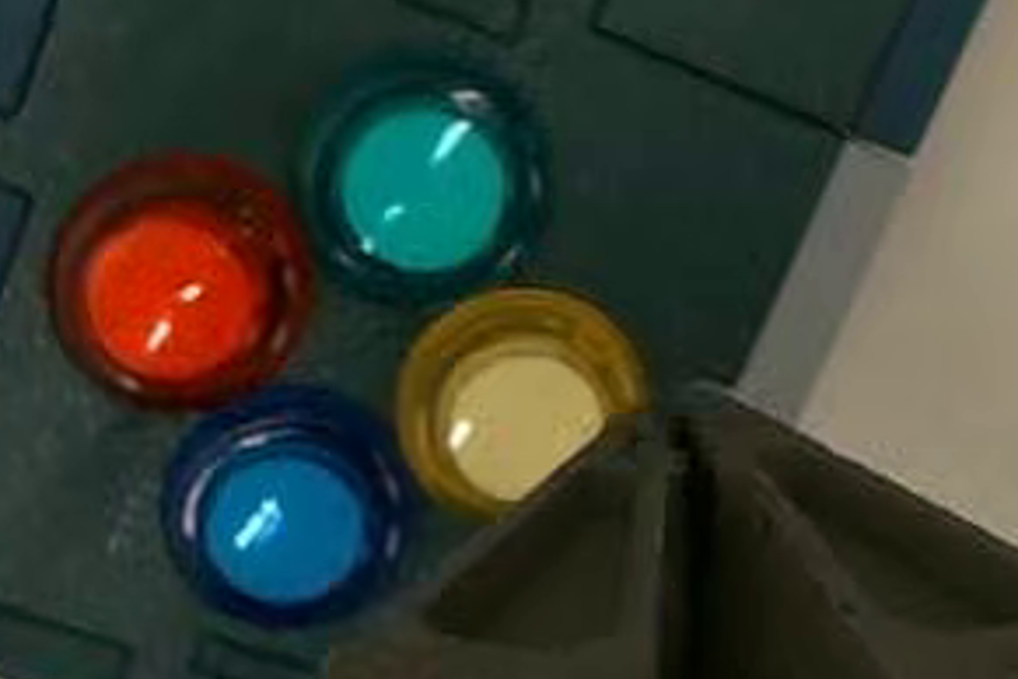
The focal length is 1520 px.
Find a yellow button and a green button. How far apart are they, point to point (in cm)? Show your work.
Yellow button: pixel (515, 404), depth ≈ 19.4 cm
Green button: pixel (421, 187), depth ≈ 18.4 cm
Difference across the image ≈ 3.0 cm
Depth difference = 19.4 − 18.4 = 1.0 cm
Straight-line distance = √(difference across the image² + depth difference²) = √(3.0² + 1.0²) = 3.2 cm
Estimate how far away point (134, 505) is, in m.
0.198
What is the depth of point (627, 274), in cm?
20.0
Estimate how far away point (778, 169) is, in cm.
20.0
